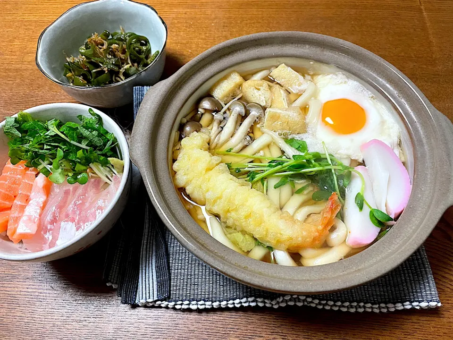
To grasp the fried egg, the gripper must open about eight centimetres.
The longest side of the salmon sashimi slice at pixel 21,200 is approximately six centimetres.
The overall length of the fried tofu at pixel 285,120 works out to three centimetres.
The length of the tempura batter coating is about twelve centimetres.
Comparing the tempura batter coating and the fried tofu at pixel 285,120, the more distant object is the fried tofu.
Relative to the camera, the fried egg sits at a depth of thirty-five centimetres.
